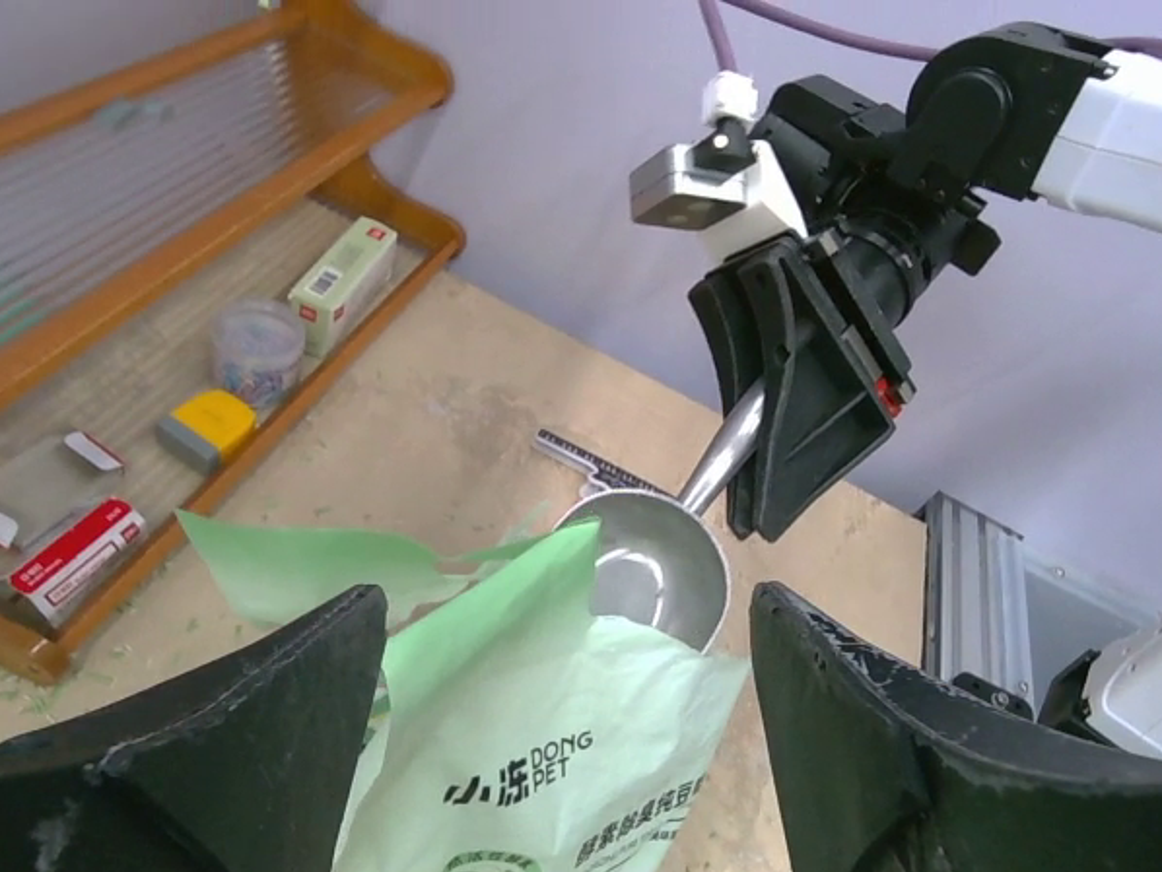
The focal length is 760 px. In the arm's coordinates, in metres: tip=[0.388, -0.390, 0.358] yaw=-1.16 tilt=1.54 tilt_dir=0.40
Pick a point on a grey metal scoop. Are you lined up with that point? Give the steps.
Grey metal scoop: at (661, 571)
Spot straight below the gripper: (465, 775)
Gap right in the image ≈ 0.085 m
Gap up in the image ≈ 0.112 m
Image right, in the arm's axes = (cos(yaw), sin(yaw)) = (cos(-1.16), sin(-1.16)) = (0.399, -0.917)
Image up, in the arm's axes = (-sin(yaw), cos(yaw)) = (0.917, 0.399)
Move = gap right × image right + gap up × image up = 0.085 × (0.399, -0.917) + 0.112 × (0.917, 0.399) = (0.137, -0.033) m
New position = tip + move = (0.388, -0.390) + (0.137, -0.033) = (0.525, -0.423) m
Distance to move = √(0.137² + (-0.033)²) = 0.141 m
Lined up (within 0.02 m)? 0.141 ≥ 0.02, so no
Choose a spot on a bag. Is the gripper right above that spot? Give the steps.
Bag: at (531, 768)
Spot straight below the gripper: (465, 775)
Gap right in the image ≈ 0.022 m
Gap up in the image ≈ 0.008 m
Image right, in the arm's axes = (cos(yaw), sin(yaw)) = (cos(-1.16), sin(-1.16)) = (0.399, -0.917)
Image up, in the arm's axes = (-sin(yaw), cos(yaw)) = (0.917, 0.399)
Move = gap right × image right + gap up × image up = 0.022 × (0.399, -0.917) + 0.008 × (0.917, 0.399) = (0.016, -0.017) m
New position = tip + move = (0.388, -0.390) + (0.016, -0.017) = (0.404, -0.407) m
Distance to move = √(0.016² + (-0.017)²) = 0.023 m
Lined up (within 0.02 m)? 0.023 ≥ 0.02, so no
